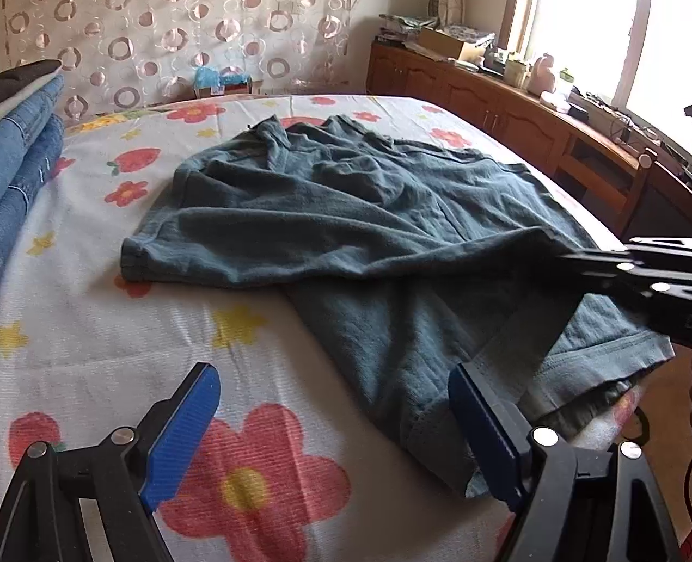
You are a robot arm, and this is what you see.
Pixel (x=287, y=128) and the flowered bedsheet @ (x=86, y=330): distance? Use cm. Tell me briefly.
Between pixel (x=287, y=128) and the flowered bedsheet @ (x=86, y=330), the distance is 24.9 cm.
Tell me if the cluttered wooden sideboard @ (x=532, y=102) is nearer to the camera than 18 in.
No.
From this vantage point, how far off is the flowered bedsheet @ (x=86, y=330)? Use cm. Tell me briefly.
From where the picture was taken, the flowered bedsheet @ (x=86, y=330) is about 13.5 cm away.
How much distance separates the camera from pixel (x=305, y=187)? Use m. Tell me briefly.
The range from the camera to pixel (x=305, y=187) is 0.205 m.
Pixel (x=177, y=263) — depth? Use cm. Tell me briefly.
The range from the camera to pixel (x=177, y=263) is 16.3 cm.
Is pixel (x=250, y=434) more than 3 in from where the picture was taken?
Yes.
